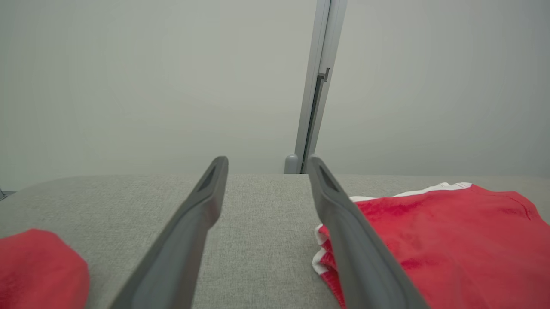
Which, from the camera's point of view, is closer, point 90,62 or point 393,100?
point 90,62

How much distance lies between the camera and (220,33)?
1.562ft

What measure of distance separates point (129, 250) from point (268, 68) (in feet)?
1.50

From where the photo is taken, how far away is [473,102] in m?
0.60

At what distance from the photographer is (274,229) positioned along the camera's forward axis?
9.15 inches

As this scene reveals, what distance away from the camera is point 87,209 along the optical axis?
0.25m

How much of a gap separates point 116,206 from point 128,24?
419mm

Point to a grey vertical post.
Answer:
(316, 86)

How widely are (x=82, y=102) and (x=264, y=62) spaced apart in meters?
0.47

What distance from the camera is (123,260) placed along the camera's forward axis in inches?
7.40

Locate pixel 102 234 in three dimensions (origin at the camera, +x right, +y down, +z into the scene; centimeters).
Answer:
(-17.9, 8.9, 21.3)

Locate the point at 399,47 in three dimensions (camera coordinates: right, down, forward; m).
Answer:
(0.316, -0.254, 0.519)

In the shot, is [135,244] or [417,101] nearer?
[135,244]

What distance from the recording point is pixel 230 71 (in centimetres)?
51.6

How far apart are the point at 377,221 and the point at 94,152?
2.365ft

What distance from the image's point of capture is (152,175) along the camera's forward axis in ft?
1.08

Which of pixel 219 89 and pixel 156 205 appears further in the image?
pixel 219 89

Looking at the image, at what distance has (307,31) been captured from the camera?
0.49 meters
